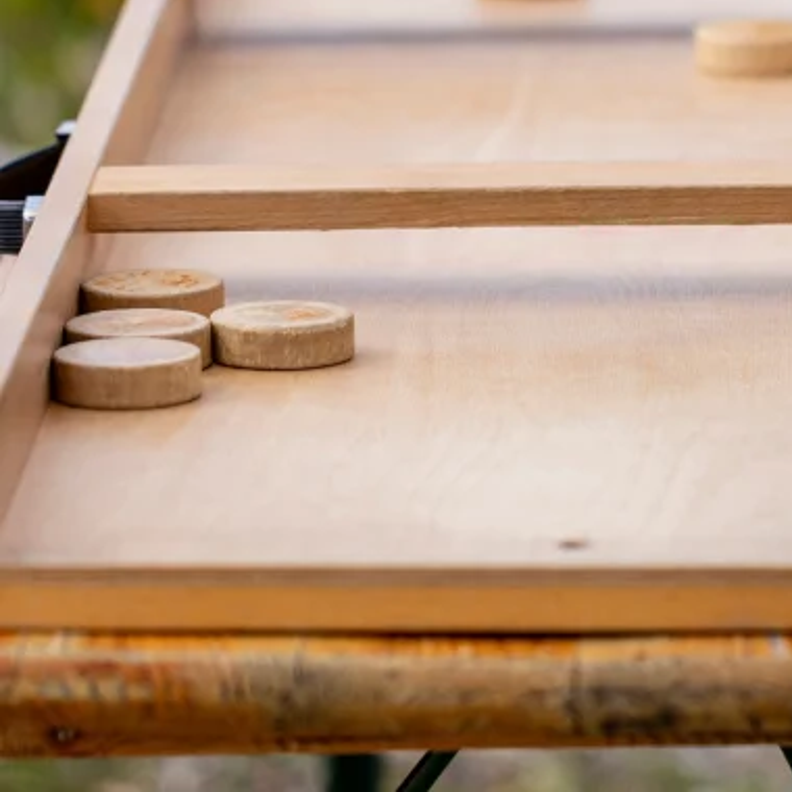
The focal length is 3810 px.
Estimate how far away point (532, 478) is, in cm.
124.8
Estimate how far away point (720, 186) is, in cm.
140.9
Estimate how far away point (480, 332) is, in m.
1.38
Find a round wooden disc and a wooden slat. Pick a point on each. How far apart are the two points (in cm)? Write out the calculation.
Round wooden disc: at (126, 374), depth ≈ 132.0 cm
Wooden slat: at (547, 192), depth ≈ 141.5 cm
Gap across the image ≈ 15.6 cm
Depth gap = 141.5 - 132.0 = 9.5 cm
Straight-line distance = √(gap across the image² + depth gap²) = √(15.6² + 9.5²) = 18.3 cm
